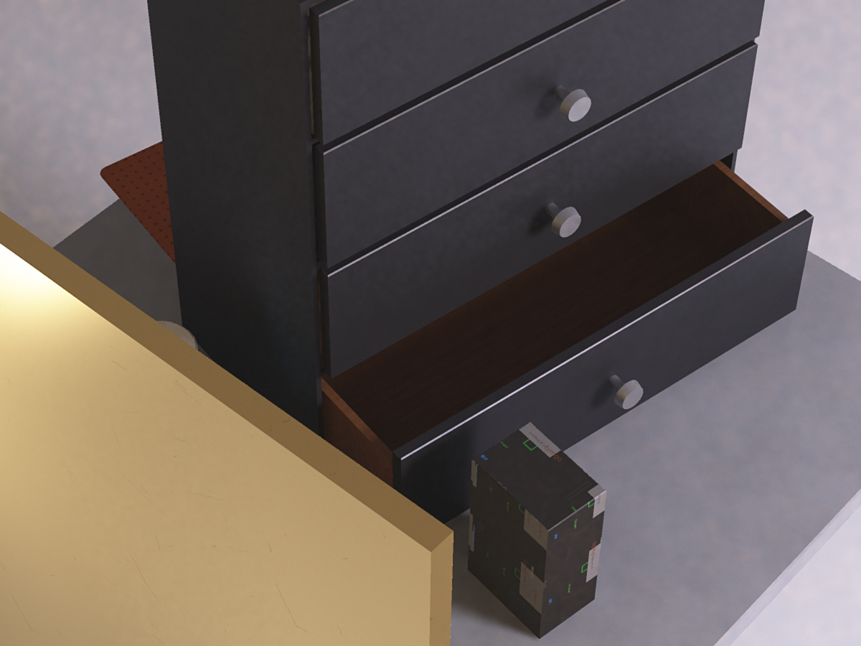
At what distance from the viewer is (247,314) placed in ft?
6.57

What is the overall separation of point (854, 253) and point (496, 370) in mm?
1131

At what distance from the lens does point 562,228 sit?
1.96 metres

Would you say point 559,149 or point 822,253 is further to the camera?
point 822,253

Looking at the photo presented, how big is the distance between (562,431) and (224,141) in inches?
16.28

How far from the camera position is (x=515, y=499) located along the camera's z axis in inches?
72.34

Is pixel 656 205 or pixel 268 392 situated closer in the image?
pixel 268 392

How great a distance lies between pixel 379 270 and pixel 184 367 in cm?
48.8

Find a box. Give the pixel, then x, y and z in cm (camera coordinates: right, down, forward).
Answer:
(534, 529), at (8.4, 16.6, 183.4)

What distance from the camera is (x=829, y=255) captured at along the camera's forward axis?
10.208ft

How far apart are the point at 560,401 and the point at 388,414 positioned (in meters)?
0.18

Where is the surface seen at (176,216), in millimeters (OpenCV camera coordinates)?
(-227, -95, 2038)

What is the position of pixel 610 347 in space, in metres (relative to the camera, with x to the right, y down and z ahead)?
(0.157, 0.022, 1.993)

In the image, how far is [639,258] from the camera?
2216 millimetres

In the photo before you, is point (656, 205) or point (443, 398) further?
point (656, 205)

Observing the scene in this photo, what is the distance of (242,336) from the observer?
204.1 centimetres

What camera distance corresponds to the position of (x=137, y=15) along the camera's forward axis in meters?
3.42

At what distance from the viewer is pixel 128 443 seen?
4.990 feet
